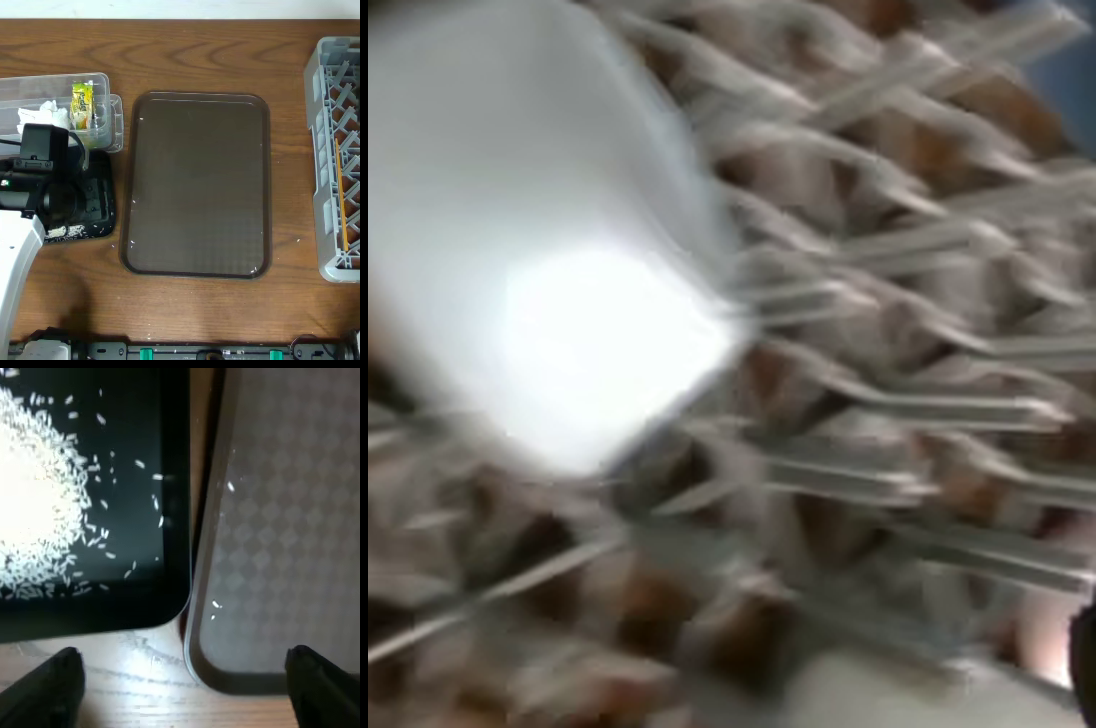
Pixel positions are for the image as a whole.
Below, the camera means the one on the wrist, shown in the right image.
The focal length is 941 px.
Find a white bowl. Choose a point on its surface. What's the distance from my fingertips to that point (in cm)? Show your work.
Where the fingertips would meet: pixel (680, 649), depth ≈ 9.5 cm
White bowl: pixel (522, 224), depth ≈ 17.5 cm
Ahead = object depth − fingertip depth = 17.5 − 9.5 = 8.0 cm
Right of the fingertips ≈ -3.0 cm
Down from the fingertips ≈ -5.0 cm
Distance = √(ahead² + right² + down²) = √(8.0² + (-3.0)² + (-5.0)²) = 9.9 cm
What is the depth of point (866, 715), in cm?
27.6
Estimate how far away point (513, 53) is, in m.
0.185
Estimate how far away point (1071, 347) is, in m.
0.367
